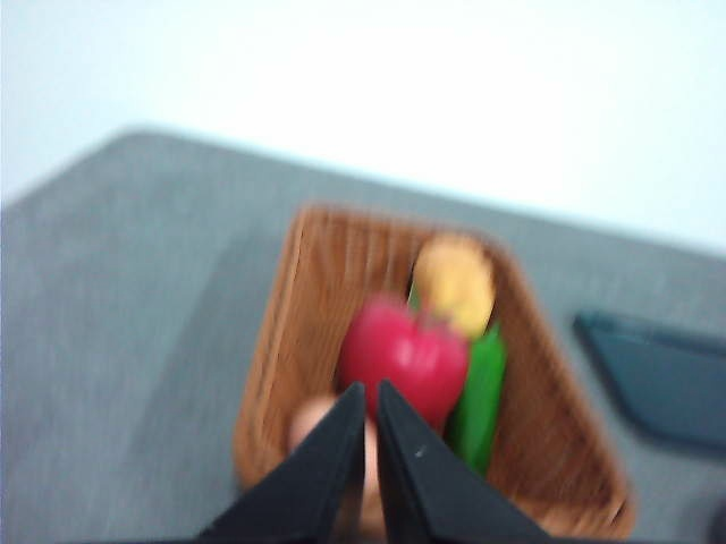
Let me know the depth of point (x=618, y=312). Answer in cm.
58.9 centimetres
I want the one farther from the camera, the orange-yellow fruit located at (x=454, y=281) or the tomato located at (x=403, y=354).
the orange-yellow fruit
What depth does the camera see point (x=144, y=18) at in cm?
63.6 centimetres
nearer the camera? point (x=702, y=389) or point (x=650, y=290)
point (x=702, y=389)
